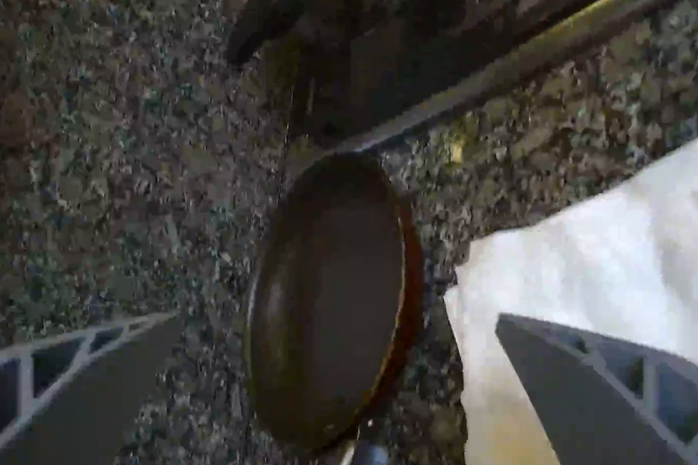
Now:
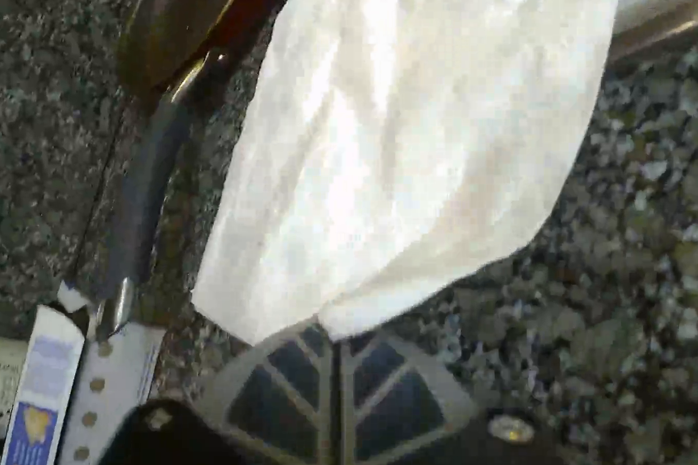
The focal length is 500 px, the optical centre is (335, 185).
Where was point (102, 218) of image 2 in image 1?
out of view
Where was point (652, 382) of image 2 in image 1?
out of view
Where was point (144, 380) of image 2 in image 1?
out of view
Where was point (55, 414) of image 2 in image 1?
out of view
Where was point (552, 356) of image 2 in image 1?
out of view
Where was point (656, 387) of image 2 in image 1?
out of view
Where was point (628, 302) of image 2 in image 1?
out of view
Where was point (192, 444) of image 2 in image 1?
on the gripper
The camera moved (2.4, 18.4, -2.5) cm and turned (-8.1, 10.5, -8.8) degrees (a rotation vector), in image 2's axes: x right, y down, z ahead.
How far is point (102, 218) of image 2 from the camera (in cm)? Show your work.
Match in image 1: out of view, so can't triangulate
Depth by eye: about 44.0 cm
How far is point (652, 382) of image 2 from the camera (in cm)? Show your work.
Match in image 1: out of view, so can't triangulate
Depth by eye: about 13.2 cm
